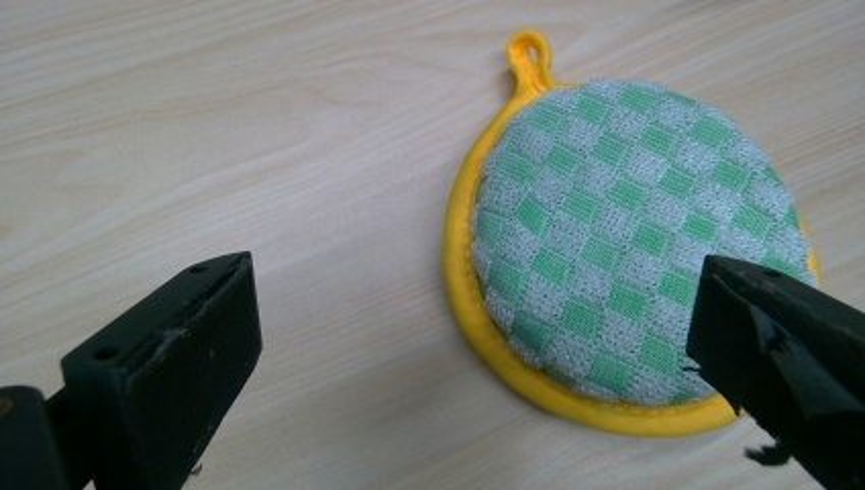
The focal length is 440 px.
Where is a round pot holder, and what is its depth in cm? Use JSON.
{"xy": [617, 184], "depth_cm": 14.0}
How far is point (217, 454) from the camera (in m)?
0.141
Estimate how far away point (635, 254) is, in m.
0.133
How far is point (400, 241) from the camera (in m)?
0.163
